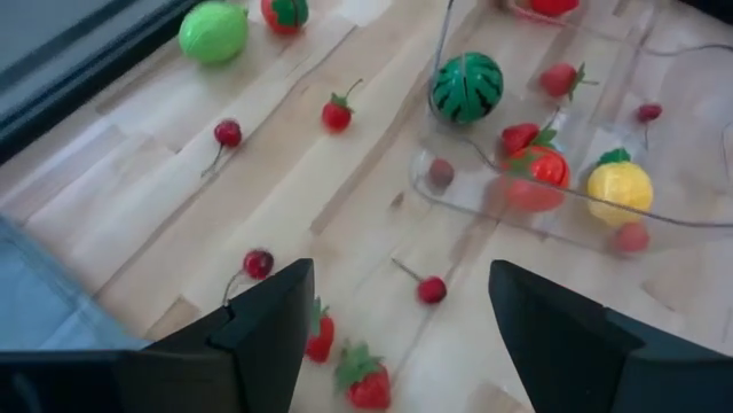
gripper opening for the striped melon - 0.057 metres
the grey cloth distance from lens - 0.246 metres
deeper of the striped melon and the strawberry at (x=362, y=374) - the striped melon
